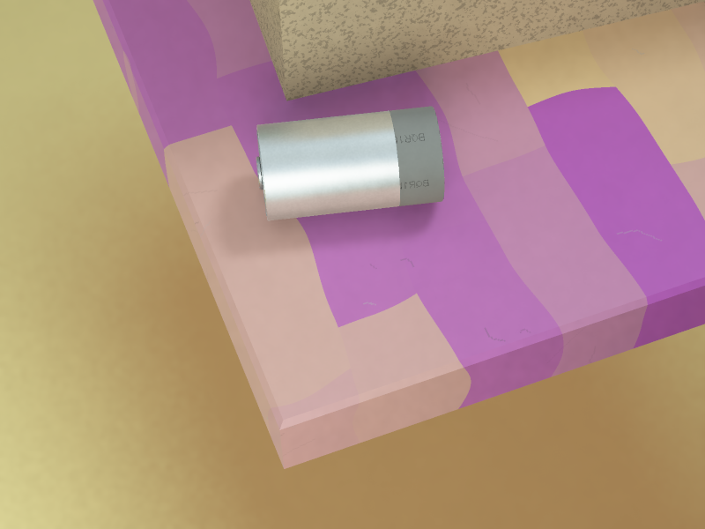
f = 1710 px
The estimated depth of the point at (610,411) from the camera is 143.2 cm.
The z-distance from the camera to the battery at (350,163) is 57.1 cm.
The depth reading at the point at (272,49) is 62.9 cm.
